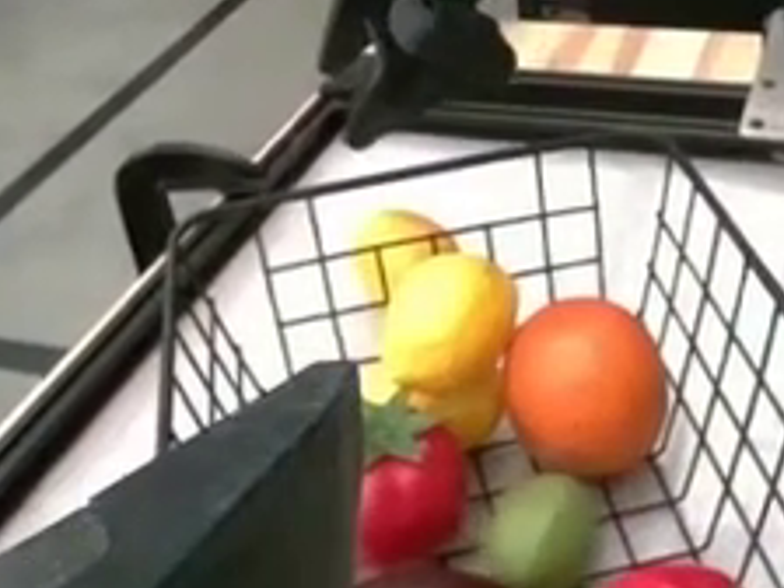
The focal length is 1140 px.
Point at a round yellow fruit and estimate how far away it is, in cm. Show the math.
Position in the image: (453, 309)
Opposite edges: (435, 392), (462, 258)
Span in the image = √((462 − 435)² + (392 − 258)²) = 137 px
Real span ≈ 6.0 cm
Depth = focal length × real span ÷ span in the image = 1140 × 6.0 ÷ 137 = 49.9 cm
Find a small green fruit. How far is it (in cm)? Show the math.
Position in the image: (537, 547)
Opposite edges: (487, 524), (592, 550)
Span in the image = √((592 − 487)² + (550 − 524)²) = 108 px
Real span ≈ 4.2 cm
Depth = focal length × real span ÷ span in the image = 1140 × 4.2 ÷ 108 = 44.3 cm
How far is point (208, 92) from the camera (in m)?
2.82
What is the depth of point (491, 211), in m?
0.69
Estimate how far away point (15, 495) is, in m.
0.53
